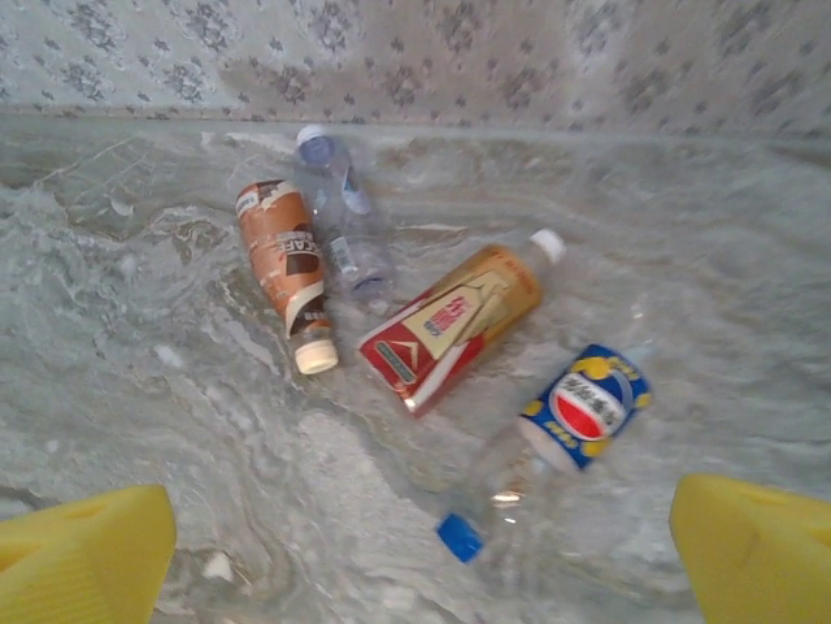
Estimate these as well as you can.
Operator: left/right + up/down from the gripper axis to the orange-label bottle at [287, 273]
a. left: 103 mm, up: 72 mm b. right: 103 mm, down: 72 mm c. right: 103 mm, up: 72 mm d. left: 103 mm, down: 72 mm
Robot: d. left: 103 mm, down: 72 mm
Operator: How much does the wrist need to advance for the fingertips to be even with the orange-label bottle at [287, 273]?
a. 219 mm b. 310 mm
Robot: b. 310 mm
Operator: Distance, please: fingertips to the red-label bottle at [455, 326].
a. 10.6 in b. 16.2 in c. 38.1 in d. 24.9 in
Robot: a. 10.6 in
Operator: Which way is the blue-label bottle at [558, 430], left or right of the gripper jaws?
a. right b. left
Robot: a. right
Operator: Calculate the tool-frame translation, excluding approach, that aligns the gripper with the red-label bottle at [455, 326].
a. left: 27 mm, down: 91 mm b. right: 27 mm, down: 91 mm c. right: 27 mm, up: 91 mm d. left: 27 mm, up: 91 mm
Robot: b. right: 27 mm, down: 91 mm
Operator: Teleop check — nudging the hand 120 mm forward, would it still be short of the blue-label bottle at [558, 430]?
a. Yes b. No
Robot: a. Yes
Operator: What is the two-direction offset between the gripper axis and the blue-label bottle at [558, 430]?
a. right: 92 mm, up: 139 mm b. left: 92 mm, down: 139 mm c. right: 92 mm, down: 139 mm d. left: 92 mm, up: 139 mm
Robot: c. right: 92 mm, down: 139 mm
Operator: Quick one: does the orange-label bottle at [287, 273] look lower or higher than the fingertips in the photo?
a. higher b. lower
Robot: a. higher
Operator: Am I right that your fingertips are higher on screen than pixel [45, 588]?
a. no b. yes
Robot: b. yes
